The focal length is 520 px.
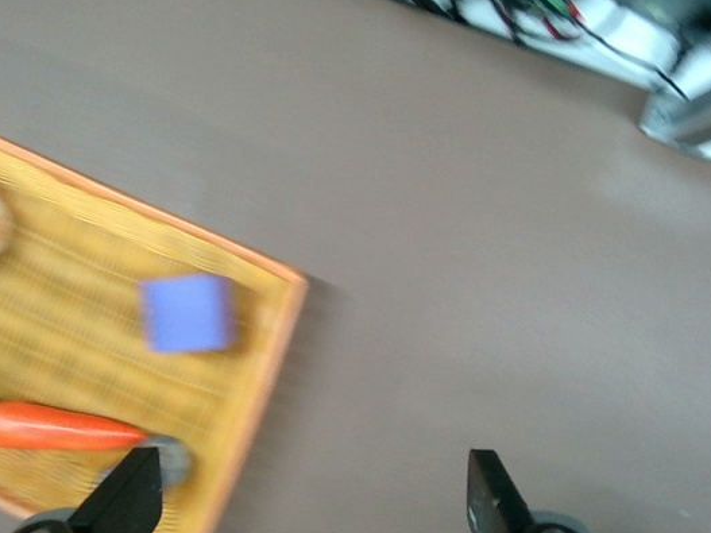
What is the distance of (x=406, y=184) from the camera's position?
505 mm

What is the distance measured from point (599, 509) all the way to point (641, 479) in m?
0.049

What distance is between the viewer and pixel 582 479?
0.493 metres

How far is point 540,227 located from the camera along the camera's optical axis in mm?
505

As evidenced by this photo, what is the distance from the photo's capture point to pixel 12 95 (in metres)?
0.503

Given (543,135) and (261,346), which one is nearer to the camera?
(261,346)

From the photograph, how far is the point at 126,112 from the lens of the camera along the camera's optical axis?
50.4 cm

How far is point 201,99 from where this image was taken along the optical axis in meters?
0.506

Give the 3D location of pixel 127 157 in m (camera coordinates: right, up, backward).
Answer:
(-0.220, 0.105, -0.501)

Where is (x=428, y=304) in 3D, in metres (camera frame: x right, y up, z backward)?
(0.069, -0.036, -0.499)

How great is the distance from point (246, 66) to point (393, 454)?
1.305 ft

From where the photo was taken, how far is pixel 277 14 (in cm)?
51.1

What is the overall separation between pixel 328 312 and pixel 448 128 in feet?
0.691

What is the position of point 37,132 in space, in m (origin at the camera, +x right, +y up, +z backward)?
(-0.308, 0.129, -0.501)

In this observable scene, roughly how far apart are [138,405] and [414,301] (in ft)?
0.917

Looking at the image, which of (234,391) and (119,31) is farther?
(119,31)

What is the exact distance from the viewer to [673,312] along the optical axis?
50.2 centimetres

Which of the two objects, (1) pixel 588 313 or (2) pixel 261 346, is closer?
(2) pixel 261 346

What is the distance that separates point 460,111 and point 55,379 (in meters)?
0.464

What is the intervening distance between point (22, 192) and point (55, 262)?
0.075 m

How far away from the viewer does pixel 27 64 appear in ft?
1.655
